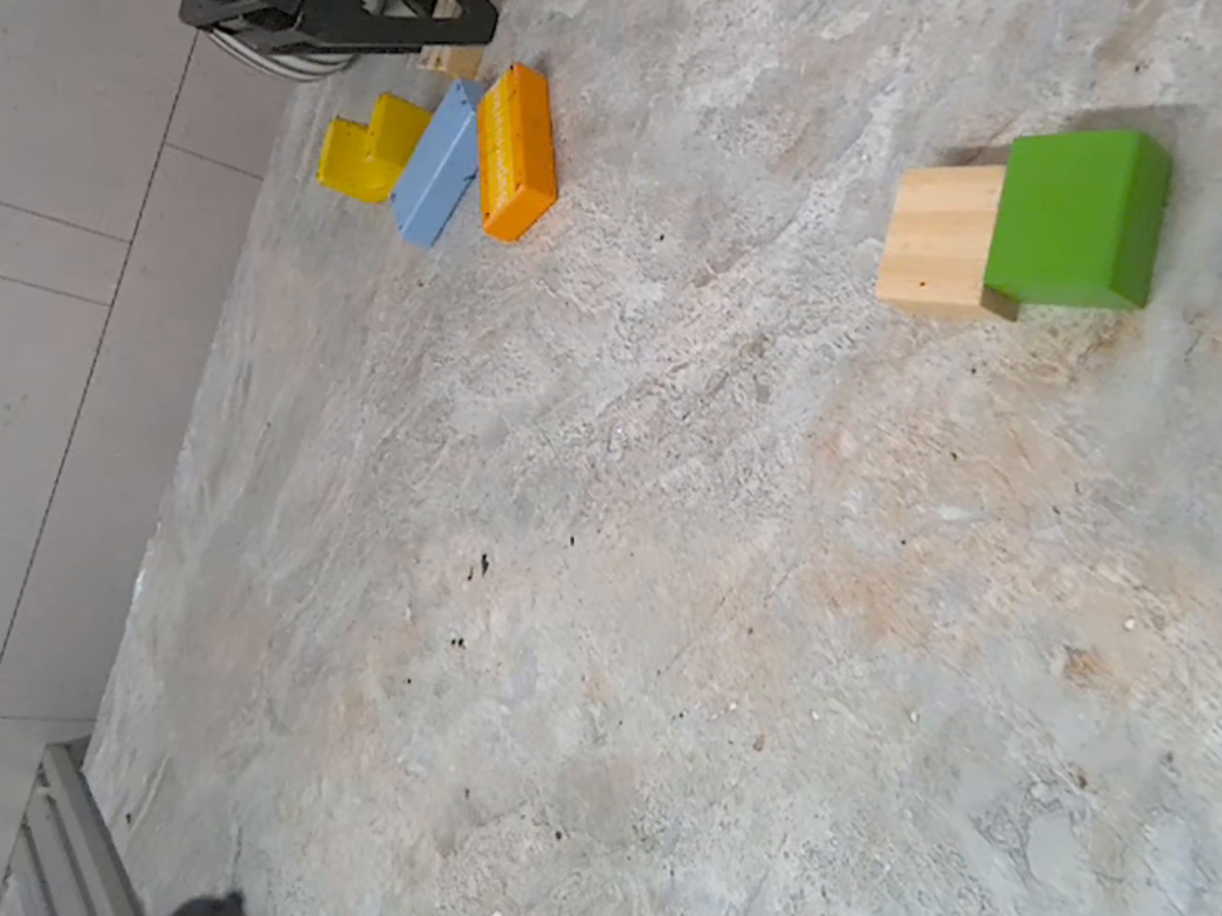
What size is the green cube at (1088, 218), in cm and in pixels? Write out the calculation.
Actual span ≈ 3.2 cm
Opposite edges: (1001, 201), (1160, 232)
Span in pixels = sqrt((1160 - 1001)^2 + (232 - 201)^2) = 162 px
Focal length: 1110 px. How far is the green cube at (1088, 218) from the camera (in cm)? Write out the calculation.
Distance = focal length * actual span / span in pixels = 1110 * 3.2 / 162 = 21.9 cm
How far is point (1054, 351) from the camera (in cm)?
23.4
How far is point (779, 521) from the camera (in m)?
0.281
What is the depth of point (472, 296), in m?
0.430
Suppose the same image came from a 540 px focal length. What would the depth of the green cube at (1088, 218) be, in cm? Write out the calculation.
Distance = focal length * actual span / span in pixels = 540 * 3.2 / 162 = 10.7 cm
